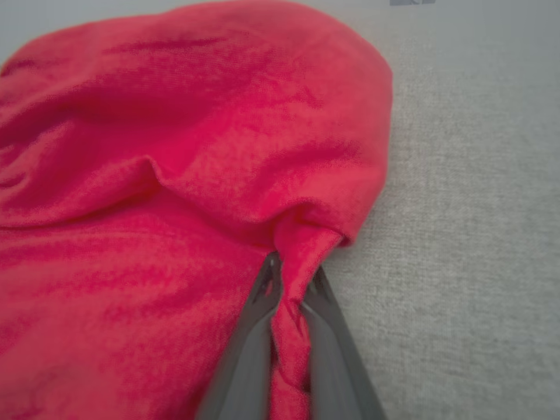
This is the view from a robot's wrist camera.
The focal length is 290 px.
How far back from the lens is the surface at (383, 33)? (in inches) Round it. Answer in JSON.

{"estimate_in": 8}

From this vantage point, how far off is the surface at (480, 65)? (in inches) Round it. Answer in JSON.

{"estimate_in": 6}

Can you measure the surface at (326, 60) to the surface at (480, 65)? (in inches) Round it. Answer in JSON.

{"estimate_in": 4}

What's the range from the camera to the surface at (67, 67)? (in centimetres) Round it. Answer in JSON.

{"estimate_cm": 9}

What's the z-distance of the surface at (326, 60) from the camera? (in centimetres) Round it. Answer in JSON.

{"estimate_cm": 9}

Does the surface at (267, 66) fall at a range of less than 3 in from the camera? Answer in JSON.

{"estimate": false}

